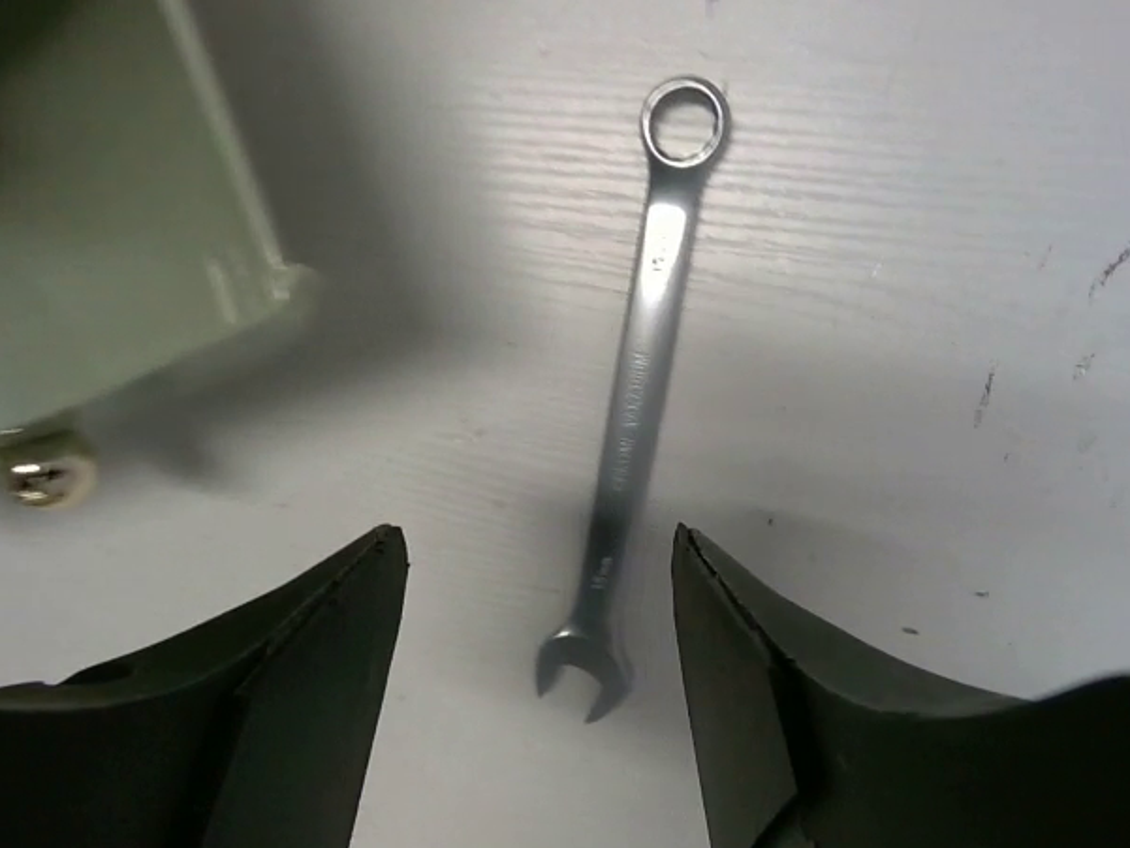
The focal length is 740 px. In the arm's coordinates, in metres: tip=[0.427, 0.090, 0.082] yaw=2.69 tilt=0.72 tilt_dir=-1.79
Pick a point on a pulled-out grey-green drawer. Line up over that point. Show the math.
Pulled-out grey-green drawer: at (96, 245)
Going straight down, the gripper lands at: (597, 470)
Gap right in the image ~ -0.169 m
Gap up in the image ~ 0.068 m
Image right, in the arm's axes = (cos(yaw), sin(yaw)) = (cos(2.69), sin(2.69)) = (-0.900, 0.436)
Image up, in the arm's axes = (-sin(yaw), cos(yaw)) = (-0.436, -0.900)
Move = gap right * image right + gap up * image up = -0.169 * (-0.900, 0.436) + 0.068 * (-0.436, -0.900) = (0.122, -0.135) m
Target = tip + move = (0.427, 0.090) + (0.122, -0.135) = (0.549, -0.045) m
Length of the move = sqrt(0.122**2 + (-0.135)**2) = 0.182 m
Lined up before the move (within 0.02 m)? 0.182 >= 0.02, so no
